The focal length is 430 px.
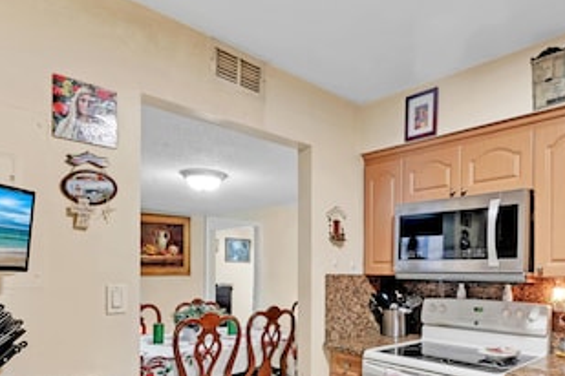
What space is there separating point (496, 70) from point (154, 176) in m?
3.28

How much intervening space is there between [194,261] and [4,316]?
528cm

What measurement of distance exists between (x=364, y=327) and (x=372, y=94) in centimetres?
140

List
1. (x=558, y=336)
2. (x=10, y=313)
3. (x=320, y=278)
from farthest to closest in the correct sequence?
(x=320, y=278) > (x=558, y=336) > (x=10, y=313)

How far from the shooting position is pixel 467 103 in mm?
2194

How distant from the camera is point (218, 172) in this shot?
422 centimetres

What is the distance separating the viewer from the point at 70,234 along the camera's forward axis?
5.53ft

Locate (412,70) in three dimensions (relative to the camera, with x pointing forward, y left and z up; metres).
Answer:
(2.29, -0.70, 0.59)

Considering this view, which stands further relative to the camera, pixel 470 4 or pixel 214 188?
pixel 214 188

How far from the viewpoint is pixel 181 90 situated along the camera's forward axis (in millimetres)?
2042

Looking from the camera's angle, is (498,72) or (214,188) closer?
(498,72)

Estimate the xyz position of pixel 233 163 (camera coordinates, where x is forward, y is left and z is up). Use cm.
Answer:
(395, 37, 17)

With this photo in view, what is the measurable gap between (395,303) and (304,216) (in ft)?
2.57

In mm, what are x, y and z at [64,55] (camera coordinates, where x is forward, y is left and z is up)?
(1796, 718, 427)

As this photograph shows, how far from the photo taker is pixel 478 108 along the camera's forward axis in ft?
7.00

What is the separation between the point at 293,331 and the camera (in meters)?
3.42

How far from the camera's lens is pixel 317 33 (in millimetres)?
2057

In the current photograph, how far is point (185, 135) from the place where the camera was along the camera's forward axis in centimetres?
327

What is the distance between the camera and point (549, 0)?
1.65 meters

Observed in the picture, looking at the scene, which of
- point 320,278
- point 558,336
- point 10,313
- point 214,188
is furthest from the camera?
point 214,188

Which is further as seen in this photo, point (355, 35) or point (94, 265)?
point (355, 35)

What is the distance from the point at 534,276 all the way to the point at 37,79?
2.09 metres

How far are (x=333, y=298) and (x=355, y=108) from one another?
46.7 inches
